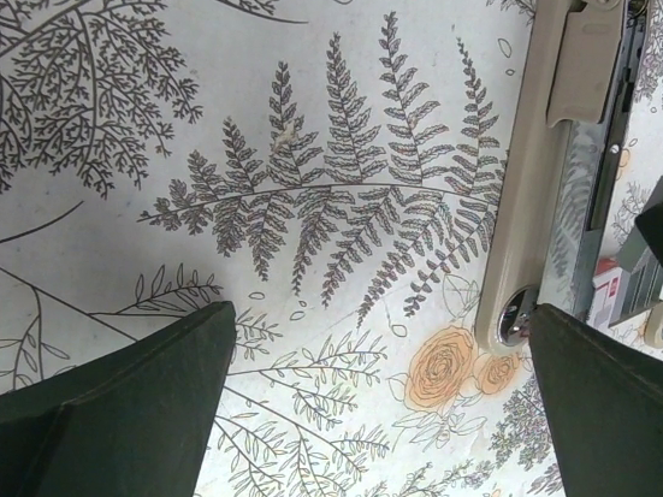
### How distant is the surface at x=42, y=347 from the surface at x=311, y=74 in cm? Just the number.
9.7

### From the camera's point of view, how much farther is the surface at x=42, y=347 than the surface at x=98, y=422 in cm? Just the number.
4.9

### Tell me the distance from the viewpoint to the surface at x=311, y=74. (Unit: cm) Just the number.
14.3

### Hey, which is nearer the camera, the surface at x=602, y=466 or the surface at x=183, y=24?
surface at x=602, y=466

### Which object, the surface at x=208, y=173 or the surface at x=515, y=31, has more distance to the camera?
surface at x=515, y=31

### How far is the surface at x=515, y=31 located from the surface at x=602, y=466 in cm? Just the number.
14.3

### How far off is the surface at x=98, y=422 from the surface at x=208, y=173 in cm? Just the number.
7.1

